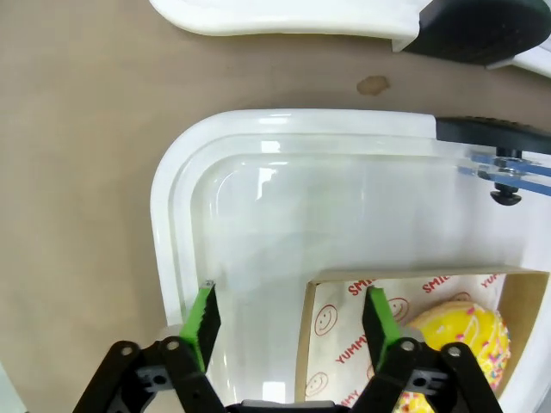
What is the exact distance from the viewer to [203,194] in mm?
143

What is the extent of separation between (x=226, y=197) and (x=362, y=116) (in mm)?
74

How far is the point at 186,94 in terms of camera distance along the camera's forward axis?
0.15 meters

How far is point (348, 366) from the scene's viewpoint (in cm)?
17.2

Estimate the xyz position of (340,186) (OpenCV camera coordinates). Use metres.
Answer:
(0.030, -0.013, 0.151)

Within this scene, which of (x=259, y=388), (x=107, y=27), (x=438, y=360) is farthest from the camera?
(x=259, y=388)

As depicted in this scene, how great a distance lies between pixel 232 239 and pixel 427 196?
0.10 meters

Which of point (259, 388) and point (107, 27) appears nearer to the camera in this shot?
point (107, 27)

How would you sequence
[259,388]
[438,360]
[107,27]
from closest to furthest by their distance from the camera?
[438,360] → [107,27] → [259,388]

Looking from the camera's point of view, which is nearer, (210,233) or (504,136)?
(504,136)

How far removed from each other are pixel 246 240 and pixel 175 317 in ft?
0.18

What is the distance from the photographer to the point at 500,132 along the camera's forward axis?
90mm

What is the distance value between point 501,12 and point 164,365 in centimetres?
17.0

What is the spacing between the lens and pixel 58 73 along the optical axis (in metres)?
0.14

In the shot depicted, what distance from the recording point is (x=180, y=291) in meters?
0.14

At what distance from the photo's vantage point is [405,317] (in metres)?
0.17

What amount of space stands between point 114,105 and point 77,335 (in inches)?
6.57

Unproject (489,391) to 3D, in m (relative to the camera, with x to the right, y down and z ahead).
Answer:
(0.060, 0.051, 0.065)

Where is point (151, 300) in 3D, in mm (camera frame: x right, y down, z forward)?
(-79, 53, 175)

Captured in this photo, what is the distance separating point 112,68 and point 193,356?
0.496 feet

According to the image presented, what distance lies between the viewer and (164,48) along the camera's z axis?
140 millimetres

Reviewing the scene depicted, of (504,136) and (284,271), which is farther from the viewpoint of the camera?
(284,271)

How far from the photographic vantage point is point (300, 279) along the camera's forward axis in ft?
0.53
